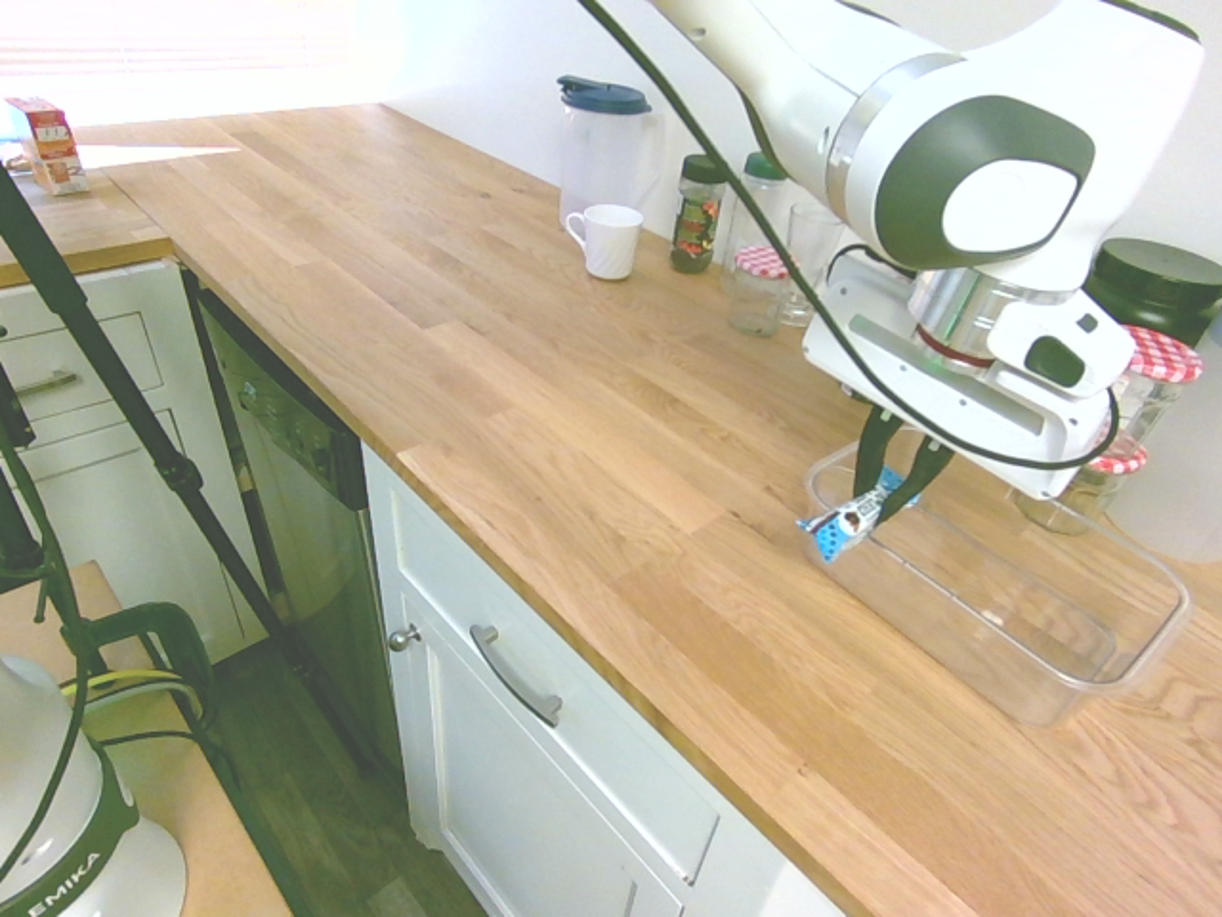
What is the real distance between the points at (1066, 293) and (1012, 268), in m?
0.038
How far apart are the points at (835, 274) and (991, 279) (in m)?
0.129
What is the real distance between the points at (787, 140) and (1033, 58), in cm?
12.4
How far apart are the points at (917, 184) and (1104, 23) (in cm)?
11.2
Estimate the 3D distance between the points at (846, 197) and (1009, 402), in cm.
18.1
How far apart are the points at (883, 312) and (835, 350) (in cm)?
4.7
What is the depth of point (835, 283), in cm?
51.8
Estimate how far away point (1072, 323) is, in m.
0.423
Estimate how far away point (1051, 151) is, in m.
0.335
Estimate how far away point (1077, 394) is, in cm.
41.8
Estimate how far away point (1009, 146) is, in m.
0.329
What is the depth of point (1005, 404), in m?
0.465
